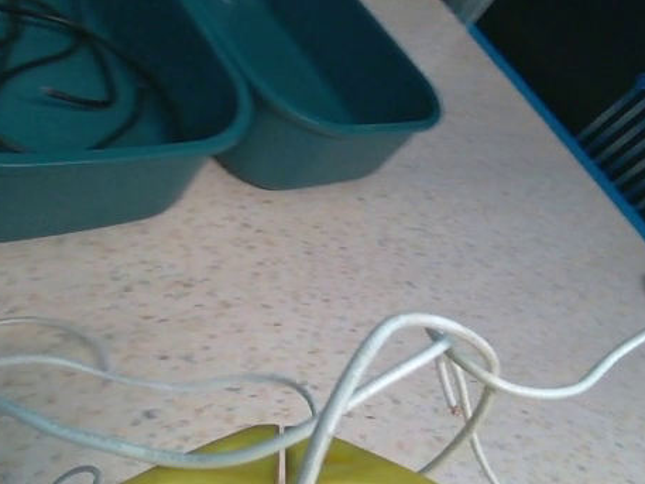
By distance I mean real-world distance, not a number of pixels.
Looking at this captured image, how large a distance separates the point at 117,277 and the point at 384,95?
0.243 m

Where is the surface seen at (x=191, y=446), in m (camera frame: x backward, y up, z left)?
(-0.209, -0.080, 0.051)

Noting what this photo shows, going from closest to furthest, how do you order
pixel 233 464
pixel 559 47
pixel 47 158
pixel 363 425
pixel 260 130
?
1. pixel 233 464
2. pixel 47 158
3. pixel 363 425
4. pixel 260 130
5. pixel 559 47

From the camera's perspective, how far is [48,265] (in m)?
0.222

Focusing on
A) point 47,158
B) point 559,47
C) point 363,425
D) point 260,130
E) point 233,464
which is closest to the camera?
point 233,464

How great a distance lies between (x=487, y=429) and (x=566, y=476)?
0.057 m

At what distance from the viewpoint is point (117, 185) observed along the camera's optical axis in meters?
0.208

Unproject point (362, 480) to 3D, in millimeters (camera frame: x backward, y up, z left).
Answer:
(-71, -31, -5)

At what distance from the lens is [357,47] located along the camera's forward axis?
41.0cm

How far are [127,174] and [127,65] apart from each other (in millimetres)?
136

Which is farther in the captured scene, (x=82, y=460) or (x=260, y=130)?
(x=260, y=130)

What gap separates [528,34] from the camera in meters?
0.759

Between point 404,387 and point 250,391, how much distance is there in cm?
9.1

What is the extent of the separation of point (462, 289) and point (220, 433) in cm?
20.9

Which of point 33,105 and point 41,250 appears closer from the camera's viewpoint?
point 41,250

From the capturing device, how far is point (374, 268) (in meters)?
0.337

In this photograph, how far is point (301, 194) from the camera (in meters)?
0.343

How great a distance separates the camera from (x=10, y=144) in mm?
239

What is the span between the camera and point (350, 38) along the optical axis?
1.356 ft

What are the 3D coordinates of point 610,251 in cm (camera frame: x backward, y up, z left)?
(-54.3, -1.0, -27.1)

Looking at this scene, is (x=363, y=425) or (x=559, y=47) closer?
(x=363, y=425)

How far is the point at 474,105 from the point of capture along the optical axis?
59.1cm

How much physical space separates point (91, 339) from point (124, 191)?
0.201 feet
